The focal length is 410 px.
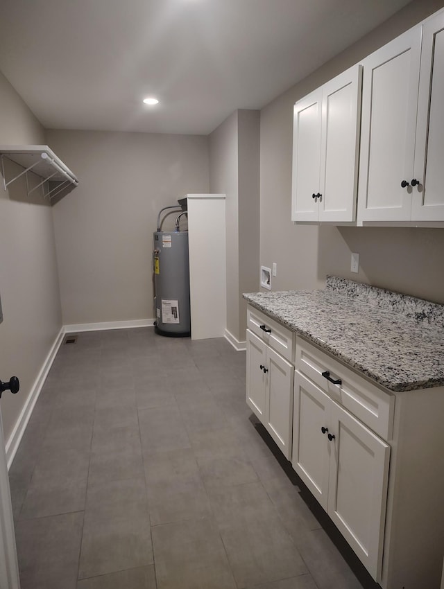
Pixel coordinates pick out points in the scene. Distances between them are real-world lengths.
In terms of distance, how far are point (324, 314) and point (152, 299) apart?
348cm

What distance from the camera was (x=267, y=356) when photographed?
7.97ft

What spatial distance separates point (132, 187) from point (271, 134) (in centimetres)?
200

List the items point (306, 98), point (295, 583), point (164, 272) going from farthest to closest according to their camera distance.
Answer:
point (164, 272) → point (306, 98) → point (295, 583)

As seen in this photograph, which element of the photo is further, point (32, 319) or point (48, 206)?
point (48, 206)

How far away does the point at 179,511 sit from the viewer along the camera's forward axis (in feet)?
6.73

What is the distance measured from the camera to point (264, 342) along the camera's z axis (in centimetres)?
247

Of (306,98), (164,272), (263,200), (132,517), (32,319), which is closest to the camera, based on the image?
(132,517)

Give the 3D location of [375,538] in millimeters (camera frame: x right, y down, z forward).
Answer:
(537, 854, 1443)

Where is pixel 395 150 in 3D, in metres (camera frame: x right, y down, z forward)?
(0.73, -0.61, 1.75)

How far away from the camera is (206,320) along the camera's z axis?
4.84 meters

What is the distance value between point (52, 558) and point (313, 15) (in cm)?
291

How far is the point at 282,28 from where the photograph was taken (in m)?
2.34

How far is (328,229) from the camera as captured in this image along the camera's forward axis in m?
2.90

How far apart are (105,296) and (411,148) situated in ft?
13.9

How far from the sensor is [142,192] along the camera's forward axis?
16.8 feet

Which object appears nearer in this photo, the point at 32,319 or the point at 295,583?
the point at 295,583

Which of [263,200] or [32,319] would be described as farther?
[263,200]

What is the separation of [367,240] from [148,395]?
2058 millimetres

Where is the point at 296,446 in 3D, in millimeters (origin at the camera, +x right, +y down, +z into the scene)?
(380, 776, 2105)

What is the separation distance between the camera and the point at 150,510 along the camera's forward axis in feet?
6.75

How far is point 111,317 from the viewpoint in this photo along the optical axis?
5277 mm

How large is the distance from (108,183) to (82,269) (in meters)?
1.09
